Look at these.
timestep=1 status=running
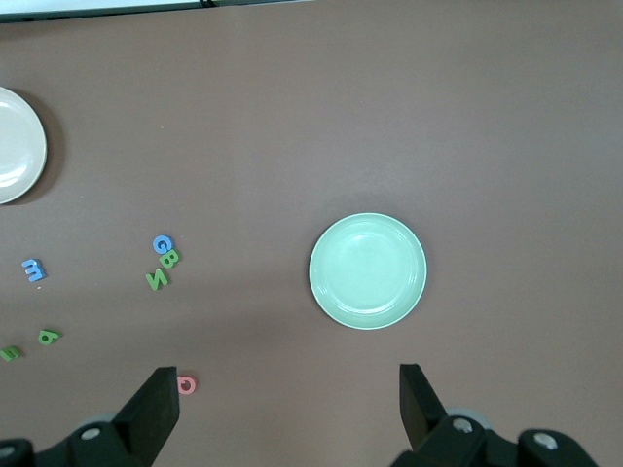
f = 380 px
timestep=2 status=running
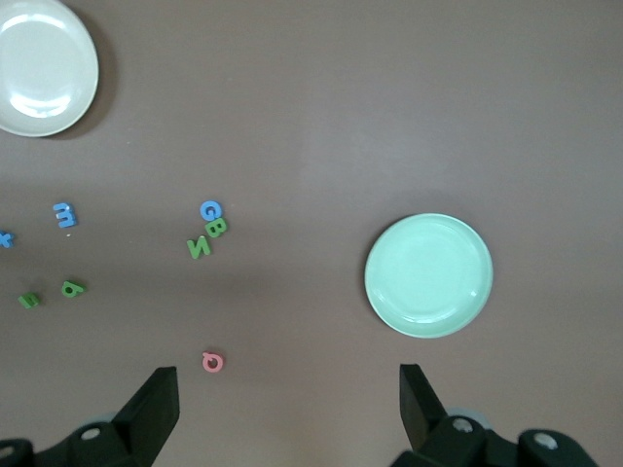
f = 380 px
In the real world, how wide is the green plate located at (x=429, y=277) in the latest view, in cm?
19.8
